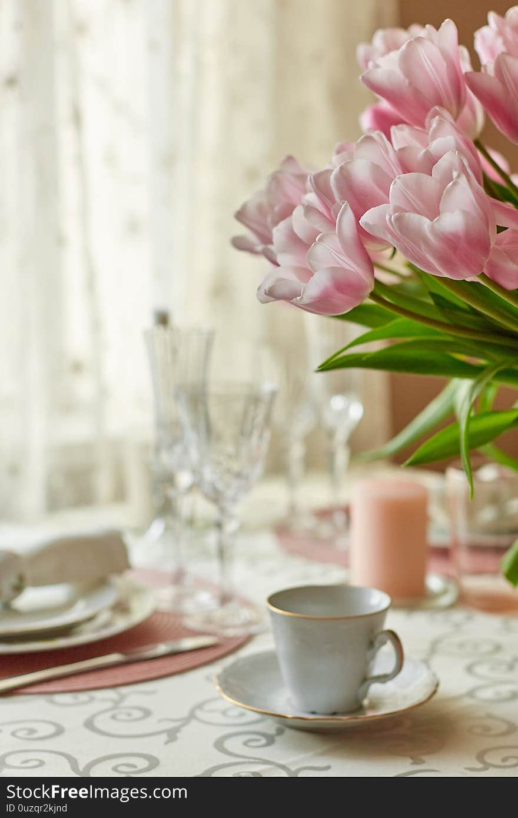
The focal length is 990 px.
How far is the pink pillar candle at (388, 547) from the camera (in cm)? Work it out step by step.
Edges: (394, 475), (394, 603)
Actual span ≈ 13.6 cm
Span in the image = 603 - 475 = 128 px
Distance = focal length * actual span / span in the image = 990 * 13.6 / 128 = 105.2 cm
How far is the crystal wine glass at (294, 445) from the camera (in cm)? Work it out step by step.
Edges: (295, 338), (295, 528)
Actual span ≈ 27.2 cm
Span in the image = 528 - 338 = 190 px
Distance = focal length * actual span / span in the image = 990 * 27.2 / 190 = 141.7 cm
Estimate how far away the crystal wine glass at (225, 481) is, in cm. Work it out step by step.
Edges: (225, 387), (225, 635)
Actual span ≈ 23.6 cm
Span in the image = 635 - 387 = 248 px
Distance = focal length * actual span / span in the image = 990 * 23.6 / 248 = 94.2 cm
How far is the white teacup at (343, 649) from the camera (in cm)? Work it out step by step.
Edges: (275, 649), (403, 649)
Actual span ≈ 9.0 cm
Span in the image = 403 - 275 = 128 px
Distance = focal length * actual span / span in the image = 990 * 9.0 / 128 = 69.6 cm
